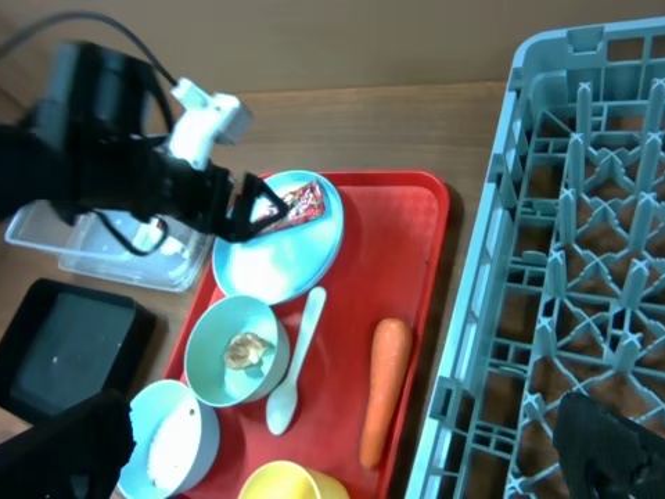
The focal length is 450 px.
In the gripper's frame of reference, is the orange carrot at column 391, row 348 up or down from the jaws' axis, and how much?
Down: 7.1 inches.
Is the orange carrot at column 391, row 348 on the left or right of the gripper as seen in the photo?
Right.
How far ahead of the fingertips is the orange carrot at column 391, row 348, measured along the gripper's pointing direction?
10.3 inches.
